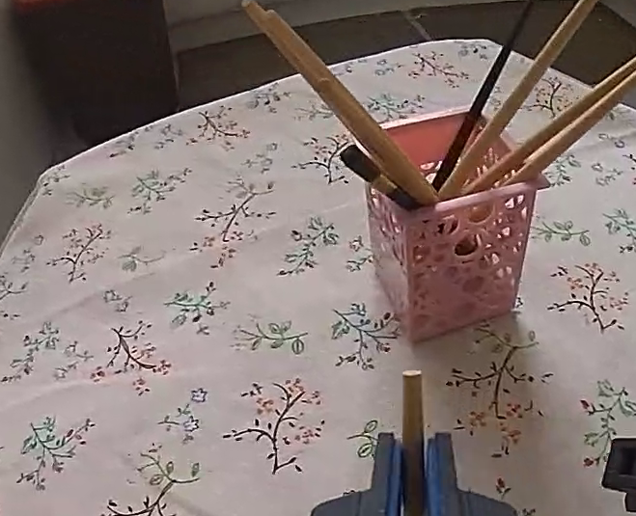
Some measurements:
### Could you estimate how far the chopstick holder at column 455, row 264 is from the camera?
About 298 mm

### Is the bin at column 96, row 33 nearer to the point the photo was taken from than the counter at column 110, row 293? Answer yes or no.
No

### From the camera, how far is point column 545, row 472?
About 268 mm

### Depth reading at point column 549, row 308?
About 338 mm

### Which has the larger distance to the camera, point column 594, row 483 or point column 52, row 353?
Point column 52, row 353

### Please report the distance between the lens and point column 588, row 257.
About 362 mm

### What's the distance from my viewpoint to point column 121, row 397?
About 332 mm

